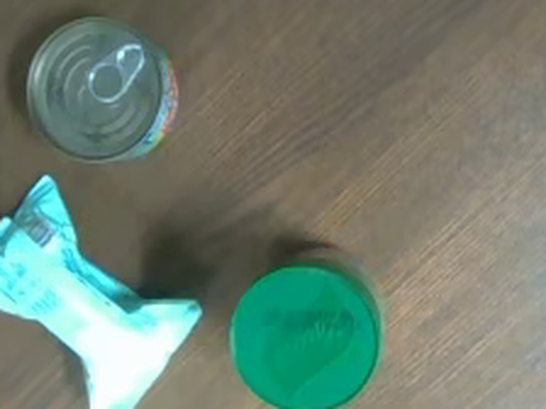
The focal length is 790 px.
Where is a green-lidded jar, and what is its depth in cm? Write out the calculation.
Pixel: (308, 312)
Edge pixels: (232, 334), (381, 334)
Size in the image = 381 - 232 = 149 px
True size ≈ 6.5 cm
Distance = focal length × true size / size in the image = 790 × 6.5 / 149 = 34.5 cm
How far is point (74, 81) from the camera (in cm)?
41.8
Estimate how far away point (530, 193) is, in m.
0.406
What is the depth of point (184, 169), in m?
0.441
